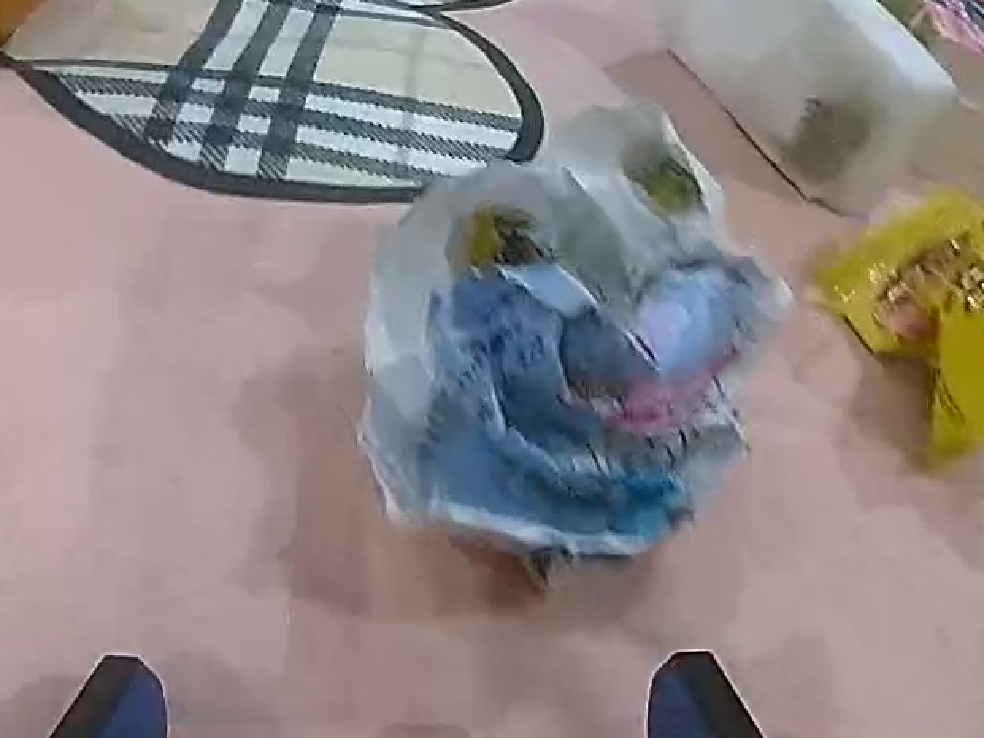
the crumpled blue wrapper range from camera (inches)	5.5
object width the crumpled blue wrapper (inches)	2.4
